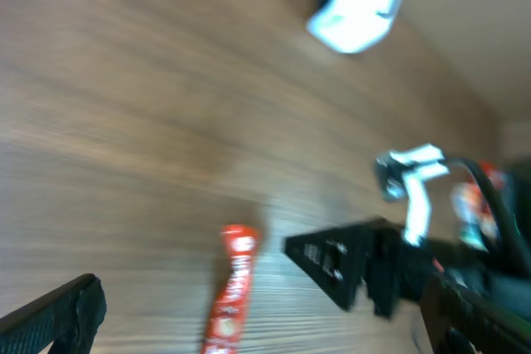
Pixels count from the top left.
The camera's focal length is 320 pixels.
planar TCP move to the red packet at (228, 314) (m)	0.034 left, 0.190 down
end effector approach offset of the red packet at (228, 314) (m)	0.155
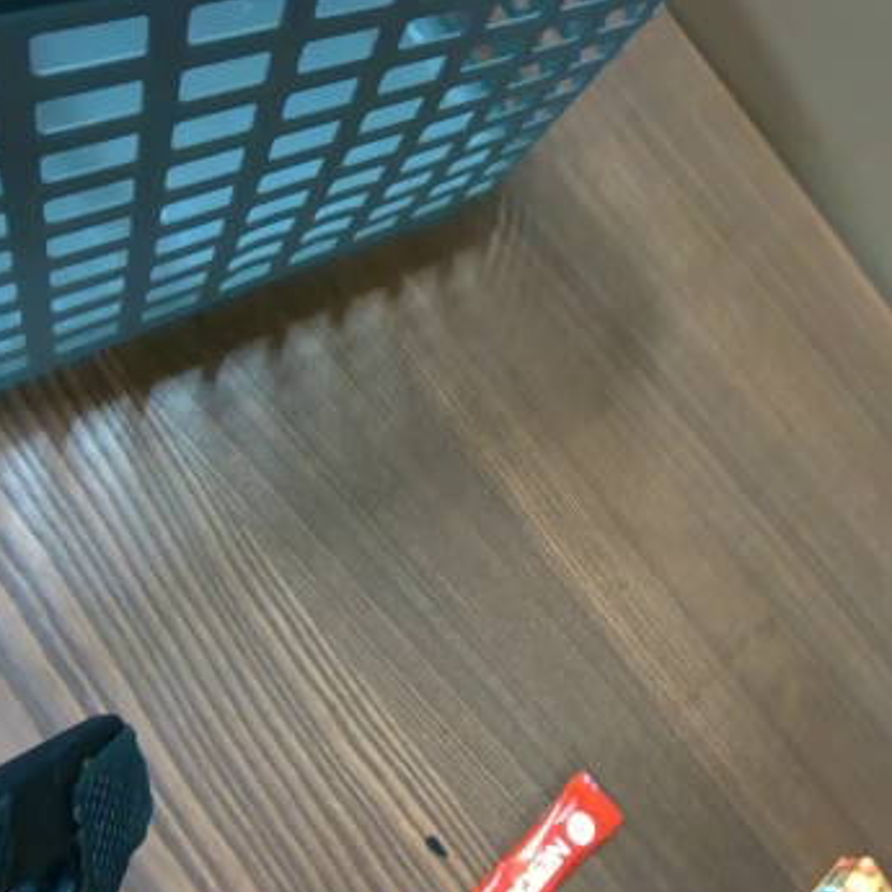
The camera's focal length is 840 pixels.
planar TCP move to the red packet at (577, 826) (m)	0.007 right, 0.273 down
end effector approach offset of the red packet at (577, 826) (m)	0.224
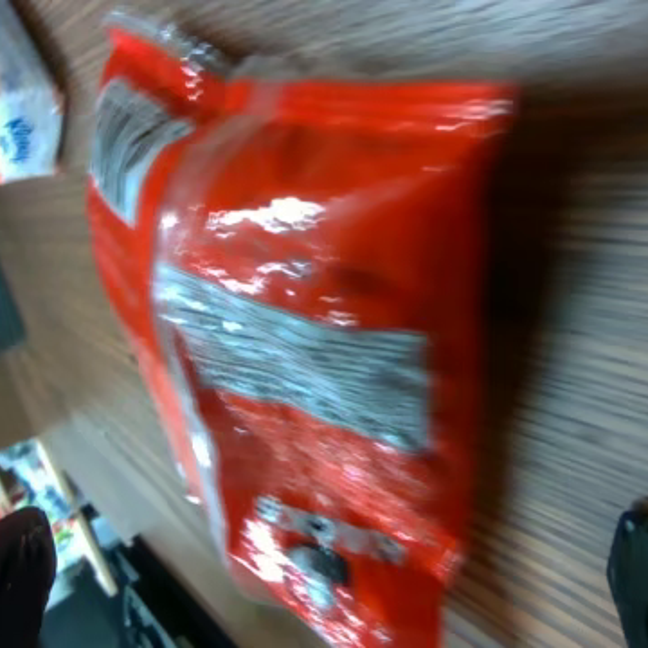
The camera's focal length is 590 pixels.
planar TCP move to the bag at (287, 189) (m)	0.006 left, 0.055 up
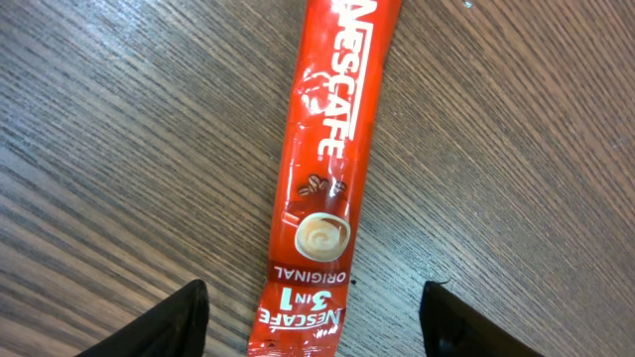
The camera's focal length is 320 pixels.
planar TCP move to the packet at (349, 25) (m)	0.010 right, 0.073 up
